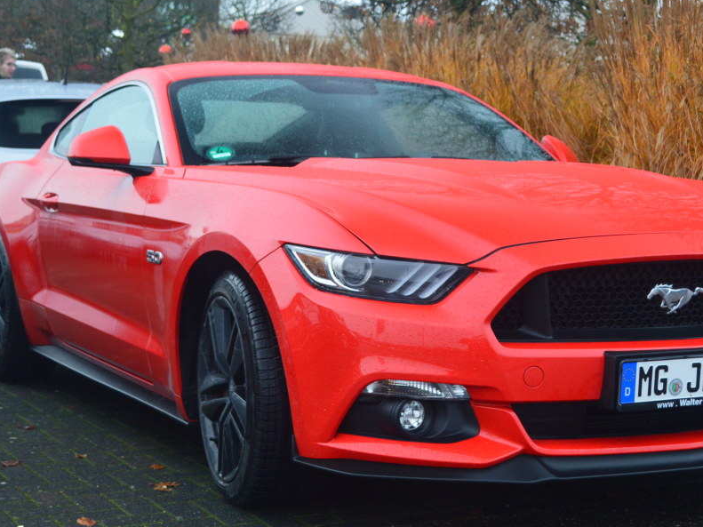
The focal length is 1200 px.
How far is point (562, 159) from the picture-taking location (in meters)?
4.95

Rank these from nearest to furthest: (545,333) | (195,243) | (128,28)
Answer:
(545,333) → (195,243) → (128,28)

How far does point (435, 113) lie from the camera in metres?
4.93

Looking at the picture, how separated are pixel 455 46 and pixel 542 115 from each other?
181 centimetres

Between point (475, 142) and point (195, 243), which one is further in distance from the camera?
point (475, 142)

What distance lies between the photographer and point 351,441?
334cm

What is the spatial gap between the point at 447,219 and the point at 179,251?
1079mm

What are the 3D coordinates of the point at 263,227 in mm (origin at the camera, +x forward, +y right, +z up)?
(3631, -265, 110)

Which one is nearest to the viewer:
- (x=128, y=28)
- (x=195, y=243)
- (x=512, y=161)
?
(x=195, y=243)

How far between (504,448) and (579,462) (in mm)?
216

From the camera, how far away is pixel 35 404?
5529mm

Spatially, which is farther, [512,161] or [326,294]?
[512,161]

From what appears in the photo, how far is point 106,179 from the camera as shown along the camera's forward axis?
4879 mm

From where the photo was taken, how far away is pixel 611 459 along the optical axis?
10.8ft

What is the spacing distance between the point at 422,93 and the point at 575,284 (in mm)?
1980

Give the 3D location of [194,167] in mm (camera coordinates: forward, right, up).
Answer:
(4295, -559, 342)

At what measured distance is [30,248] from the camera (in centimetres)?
557

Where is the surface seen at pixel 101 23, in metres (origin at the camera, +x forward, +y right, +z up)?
(35.01, -7.22, 6.95)

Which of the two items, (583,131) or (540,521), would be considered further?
(583,131)

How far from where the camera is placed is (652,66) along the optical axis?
6506mm

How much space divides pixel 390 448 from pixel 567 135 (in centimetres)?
461

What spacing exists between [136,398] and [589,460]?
198 cm

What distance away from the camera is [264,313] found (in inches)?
142
